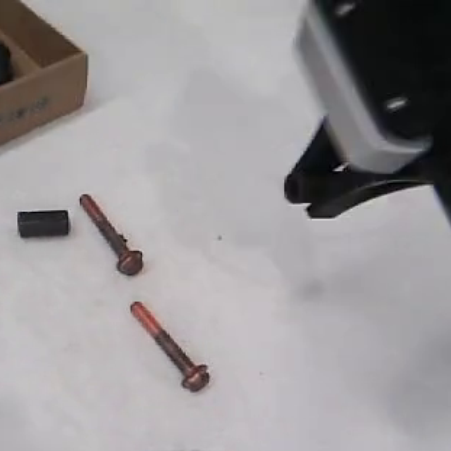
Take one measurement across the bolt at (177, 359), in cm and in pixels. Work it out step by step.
True size: about 6.4 cm
Edges: (137, 319), (205, 386)
Apparent size = sqrt((205 - 137)^2 + (386 - 319)^2) = 95 px
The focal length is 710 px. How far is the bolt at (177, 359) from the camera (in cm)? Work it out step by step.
Distance from the camera = focal length * true size / apparent size = 710 * 6.4 / 95 = 47.8 cm
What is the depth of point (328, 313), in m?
0.499
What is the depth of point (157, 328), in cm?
45.5
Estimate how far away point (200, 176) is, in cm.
54.1
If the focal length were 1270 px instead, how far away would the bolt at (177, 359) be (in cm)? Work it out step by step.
Distance from the camera = focal length * true size / apparent size = 1270 * 6.4 / 95 = 85.6 cm
